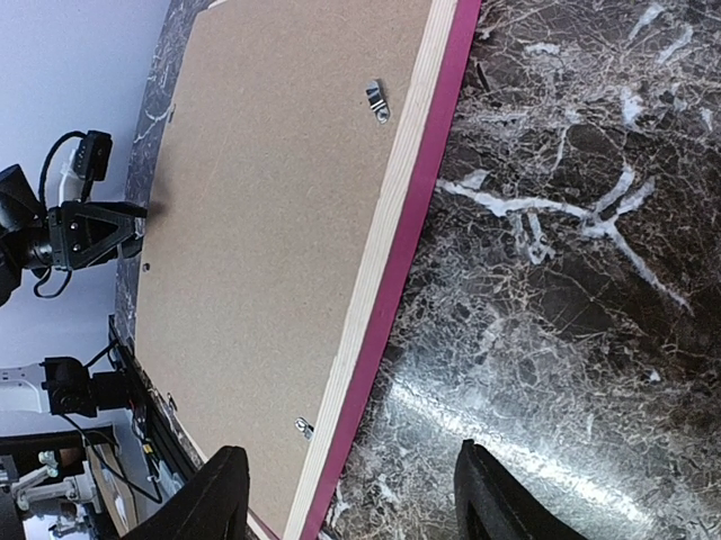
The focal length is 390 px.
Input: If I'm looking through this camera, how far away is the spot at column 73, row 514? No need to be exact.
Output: 85 inches.
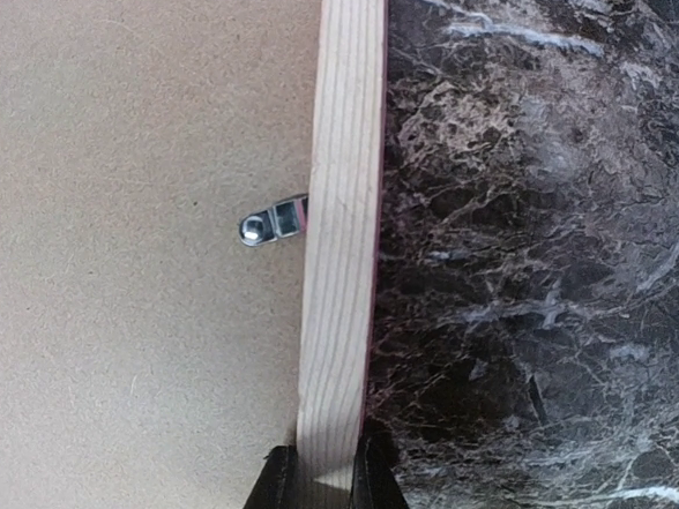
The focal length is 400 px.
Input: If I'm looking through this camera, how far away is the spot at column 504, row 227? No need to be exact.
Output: 4 inches.
